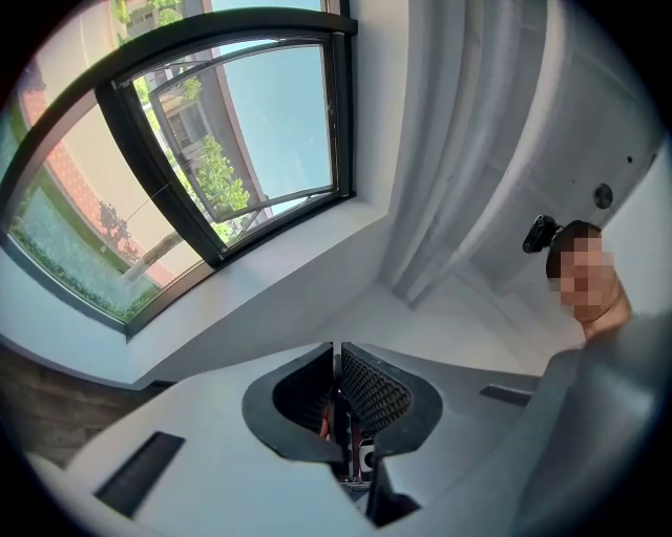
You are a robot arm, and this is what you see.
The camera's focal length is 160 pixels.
Depth-wise, the spot at pixel (459, 344) or the white curtain at (463, 156): which comes first?
Answer:
white curtain at (463, 156)
Which is the closer of the two, the spot at pixel (421, 346) or the spot at pixel (435, 272)?
Answer:
spot at pixel (435, 272)
Is the spot at pixel (440, 173) in excess of 30 centimeters from the lens? True or false?
Answer:
True
I want to know how far the spot at pixel (300, 191) is from the camera. [centimetres] Just the number.
Answer:
86.2
Tell me how far into the scene the spot at pixel (245, 335) sits, measured from the camera. [centimetres] Just the number.
Answer:
68.8
